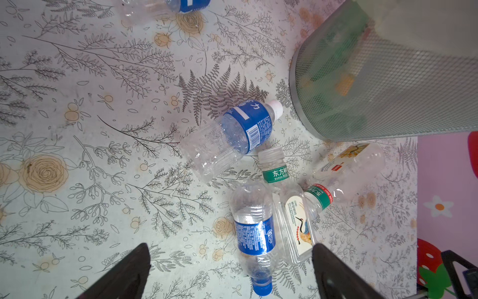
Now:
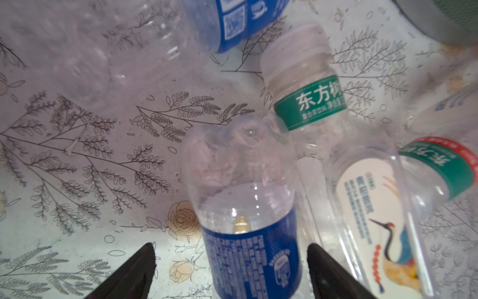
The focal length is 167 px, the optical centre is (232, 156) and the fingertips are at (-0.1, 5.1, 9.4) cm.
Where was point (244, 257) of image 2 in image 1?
[258, 232]
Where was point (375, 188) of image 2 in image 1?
[297, 206]
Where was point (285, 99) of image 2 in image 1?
[268, 171]
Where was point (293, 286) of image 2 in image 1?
[273, 244]
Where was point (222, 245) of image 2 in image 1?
[250, 228]
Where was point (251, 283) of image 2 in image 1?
[260, 242]
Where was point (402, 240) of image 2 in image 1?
[305, 224]
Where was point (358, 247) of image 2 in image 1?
[291, 227]
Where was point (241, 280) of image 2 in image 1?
[257, 241]
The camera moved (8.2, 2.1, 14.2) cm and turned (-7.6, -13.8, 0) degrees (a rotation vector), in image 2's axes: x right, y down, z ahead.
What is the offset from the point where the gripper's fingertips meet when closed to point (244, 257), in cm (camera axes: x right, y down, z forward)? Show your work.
In image 1: (258, 232)
Lens distortion: small
With the camera's turn undone = (258, 232) rotated by (7.6, 13.8, 0) degrees = (299, 211)
Shift in x = 299 - 244 = 55 px
Pixels from centre = 299 - 232 = 67 px
Depth = (focal length · move right - pixels from centre · move ahead) / shift = (167 · 8.2 - 67 · 14.2) / 55 = (1369.4 - 951.4) / 55 = 418 / 55 = 7.6 cm
Right of the camera ≈ 0.6 cm
Down from the camera ≈ 4.3 cm
From the fingertips = (right, down, depth) - fingertips = (0.6, 4.3, 7.6) - (-0.1, 5.1, 9.4) = (0.7, -0.8, -1.8) cm
Is that point where the fingertips would close? maybe
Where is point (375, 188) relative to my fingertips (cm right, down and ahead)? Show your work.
In image 1: (297, 206)
Lens distortion: small
With the camera's turn undone = (297, 206) rotated by (7.6, 13.8, 0) degrees = (346, 188)
Shift in x = 346 - 375 = -29 px
Pixels from centre = 346 - 232 = 114 px
Depth = (focal length · move right - pixels from centre · move ahead) / shift = (167 · 8.2 - 114 · 14.2) / (-29) = (1369.4 - 1618.8) / (-29) = -249.4 / (-29) = 8.6 cm
Right of the camera ≈ 7.4 cm
Down from the camera ≈ 1.5 cm
From the fingertips = (right, down, depth) - fingertips = (7.4, 1.5, 8.6) - (-0.1, 5.1, 9.4) = (7.5, -3.6, -0.8) cm
Is that point where the fingertips would close? no
